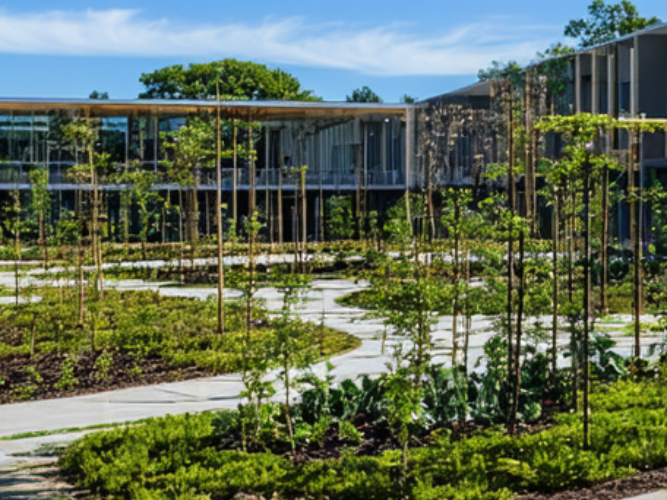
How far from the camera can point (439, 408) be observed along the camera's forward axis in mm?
9791

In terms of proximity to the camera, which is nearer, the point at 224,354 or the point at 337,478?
the point at 337,478

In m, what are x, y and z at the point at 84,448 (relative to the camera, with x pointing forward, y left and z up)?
(9.33, 1.68, -1.34)

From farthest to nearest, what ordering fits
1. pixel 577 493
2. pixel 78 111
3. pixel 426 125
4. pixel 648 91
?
pixel 78 111, pixel 648 91, pixel 426 125, pixel 577 493

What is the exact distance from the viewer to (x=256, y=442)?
9.35m

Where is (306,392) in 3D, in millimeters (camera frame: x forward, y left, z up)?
(10254, 201, -1056)

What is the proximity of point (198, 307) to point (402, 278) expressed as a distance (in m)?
11.3

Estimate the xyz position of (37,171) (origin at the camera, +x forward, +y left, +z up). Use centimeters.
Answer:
(2502, 533, 140)

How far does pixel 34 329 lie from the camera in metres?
17.5

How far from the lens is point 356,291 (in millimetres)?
24446

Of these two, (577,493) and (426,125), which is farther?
(426,125)

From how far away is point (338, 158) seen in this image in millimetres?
68348

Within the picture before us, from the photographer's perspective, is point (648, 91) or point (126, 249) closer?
point (126, 249)

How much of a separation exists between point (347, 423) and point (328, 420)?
29 cm

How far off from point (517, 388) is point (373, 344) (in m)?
7.60

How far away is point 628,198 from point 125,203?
25.1 meters

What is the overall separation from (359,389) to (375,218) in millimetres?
25876

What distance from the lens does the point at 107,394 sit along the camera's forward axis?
43.1 ft

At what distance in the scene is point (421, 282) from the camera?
992 centimetres

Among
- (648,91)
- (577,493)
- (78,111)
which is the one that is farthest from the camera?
(78,111)

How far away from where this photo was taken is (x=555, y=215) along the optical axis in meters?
10.3

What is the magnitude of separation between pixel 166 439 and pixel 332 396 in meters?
1.30

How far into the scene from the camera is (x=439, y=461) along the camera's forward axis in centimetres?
830
